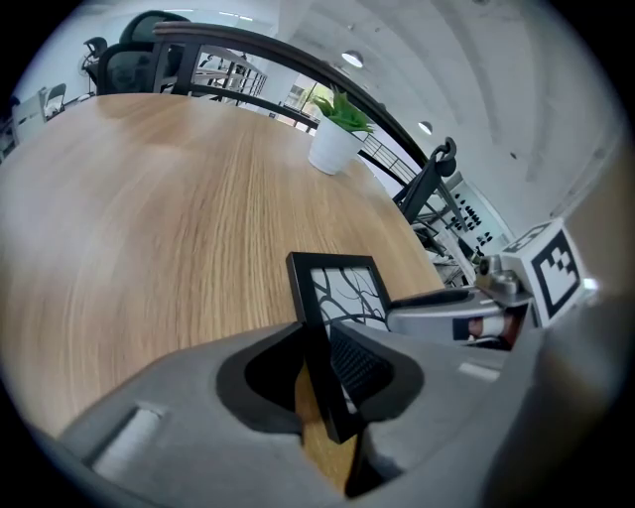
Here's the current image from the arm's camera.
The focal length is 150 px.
distance the white pot at <335, 147> to the spot at pixel <374, 224>: 0.172 m
the spot at pixel <205, 136> depth: 0.180 m
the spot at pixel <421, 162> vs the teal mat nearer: No teal mat in this image
